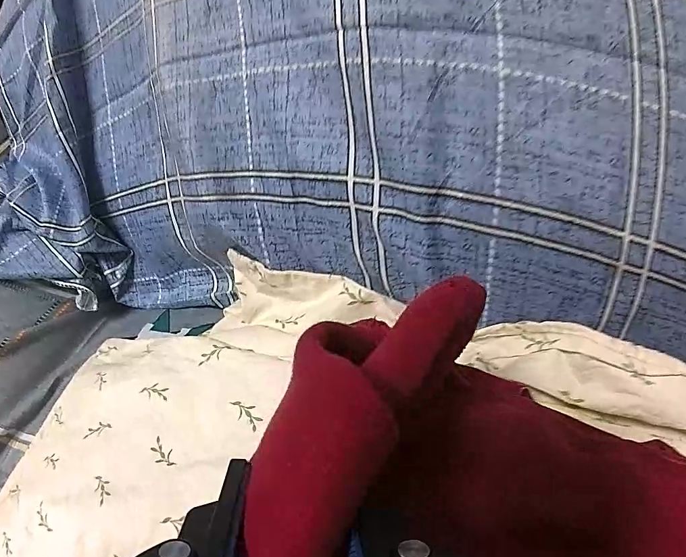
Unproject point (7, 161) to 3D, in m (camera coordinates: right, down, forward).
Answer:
(-0.356, -0.153, 0.338)

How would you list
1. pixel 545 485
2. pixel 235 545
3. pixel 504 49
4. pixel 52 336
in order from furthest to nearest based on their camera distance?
pixel 52 336 → pixel 504 49 → pixel 545 485 → pixel 235 545

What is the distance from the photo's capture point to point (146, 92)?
0.27m

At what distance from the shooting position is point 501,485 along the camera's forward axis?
0.394 feet

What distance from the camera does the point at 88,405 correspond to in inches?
9.16

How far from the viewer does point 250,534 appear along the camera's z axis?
0.251ft

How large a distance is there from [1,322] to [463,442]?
1.229 ft

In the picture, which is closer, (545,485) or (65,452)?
(545,485)

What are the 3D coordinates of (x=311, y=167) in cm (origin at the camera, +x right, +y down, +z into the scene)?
(-1.7, -6.6, 24.1)

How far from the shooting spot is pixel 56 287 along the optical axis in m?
0.32

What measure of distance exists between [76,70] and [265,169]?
0.23m

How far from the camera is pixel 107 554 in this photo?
0.512 feet

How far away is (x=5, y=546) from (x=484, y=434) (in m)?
0.29

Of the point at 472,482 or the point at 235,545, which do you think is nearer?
the point at 235,545

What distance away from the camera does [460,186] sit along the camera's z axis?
21.1 cm

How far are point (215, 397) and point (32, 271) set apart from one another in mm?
229

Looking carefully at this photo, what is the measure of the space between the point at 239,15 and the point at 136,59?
103mm

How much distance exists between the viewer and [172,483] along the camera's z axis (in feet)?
0.61

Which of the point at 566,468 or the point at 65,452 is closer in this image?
the point at 566,468

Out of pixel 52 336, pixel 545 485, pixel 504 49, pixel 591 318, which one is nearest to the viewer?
pixel 545 485

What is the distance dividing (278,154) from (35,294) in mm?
261

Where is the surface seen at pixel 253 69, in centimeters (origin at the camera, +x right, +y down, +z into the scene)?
(-5.0, -13.3, 23.4)

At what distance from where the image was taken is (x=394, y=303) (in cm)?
25.8
